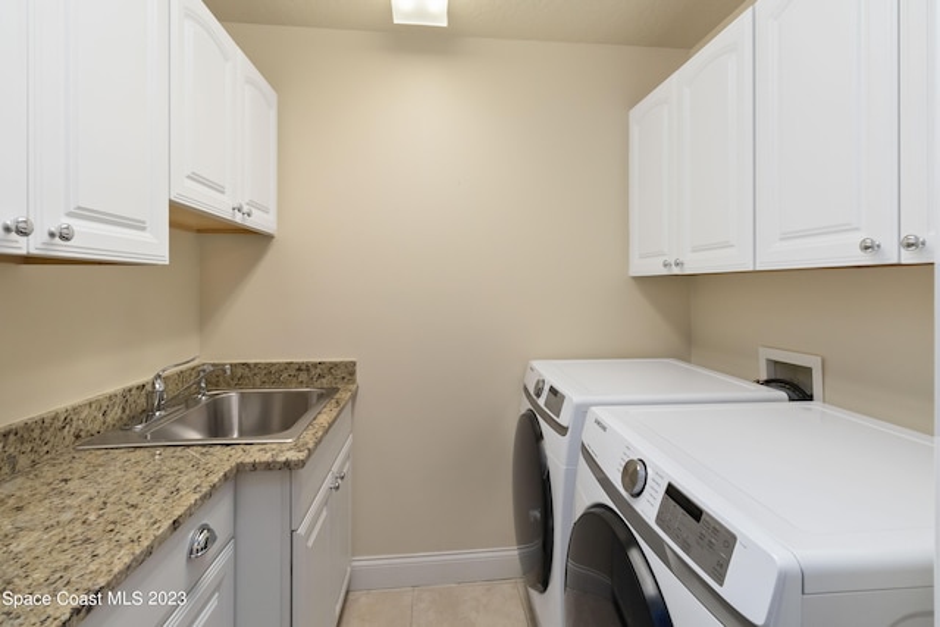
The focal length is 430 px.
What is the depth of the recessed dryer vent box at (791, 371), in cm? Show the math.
Opposite edges: (759, 369), (823, 379)
Physical size ≈ 22.7 cm
Apparent size = sqrt((823 - 759)^2 + (379 - 369)^2) = 65 px
Depth = focal length * physical size / apparent size = 430 * 22.7 / 65 = 150.2 cm
